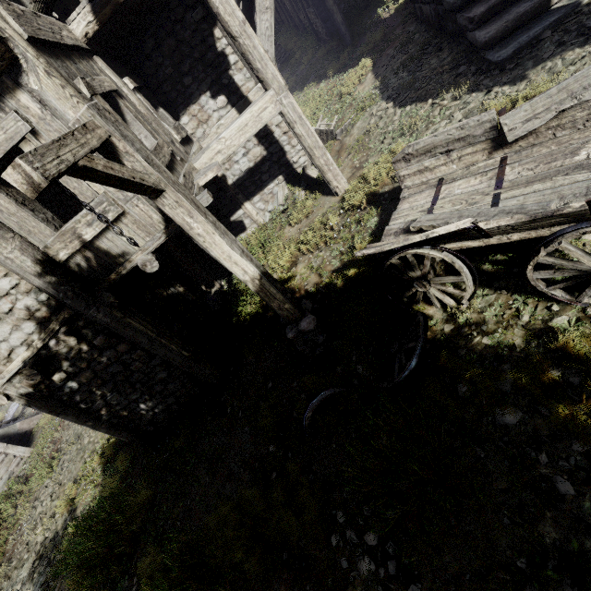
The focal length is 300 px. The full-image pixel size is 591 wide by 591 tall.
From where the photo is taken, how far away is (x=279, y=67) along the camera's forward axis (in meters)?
19.1

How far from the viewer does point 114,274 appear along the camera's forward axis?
16.0 feet

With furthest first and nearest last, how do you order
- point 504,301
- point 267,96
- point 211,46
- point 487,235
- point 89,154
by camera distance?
point 211,46 → point 267,96 → point 504,301 → point 487,235 → point 89,154

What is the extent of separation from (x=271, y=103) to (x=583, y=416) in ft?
22.4

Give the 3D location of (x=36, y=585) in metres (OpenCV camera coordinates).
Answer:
(-6.45, 7.23, 7.36)

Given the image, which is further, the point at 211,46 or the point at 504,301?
the point at 211,46

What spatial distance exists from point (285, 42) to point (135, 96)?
18.5 metres

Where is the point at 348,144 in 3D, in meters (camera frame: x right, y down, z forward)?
(1.51, -4.29, 8.39)

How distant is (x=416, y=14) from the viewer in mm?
9281

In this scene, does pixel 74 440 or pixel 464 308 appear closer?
pixel 464 308

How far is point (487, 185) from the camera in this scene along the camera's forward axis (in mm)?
3867

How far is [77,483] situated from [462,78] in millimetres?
14788

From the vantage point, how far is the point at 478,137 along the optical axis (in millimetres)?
3912

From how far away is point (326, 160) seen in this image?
6.93 m

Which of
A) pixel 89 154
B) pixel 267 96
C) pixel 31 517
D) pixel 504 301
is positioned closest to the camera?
pixel 89 154

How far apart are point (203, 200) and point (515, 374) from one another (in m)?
4.71

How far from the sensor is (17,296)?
4754 mm

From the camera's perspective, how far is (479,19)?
6.24 meters

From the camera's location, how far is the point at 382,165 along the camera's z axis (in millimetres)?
6738

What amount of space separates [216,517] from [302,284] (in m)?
4.45

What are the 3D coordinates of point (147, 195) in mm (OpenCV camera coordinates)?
(-1561, -1055, 3111)

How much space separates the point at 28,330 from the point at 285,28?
25.8 m

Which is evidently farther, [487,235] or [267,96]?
[267,96]
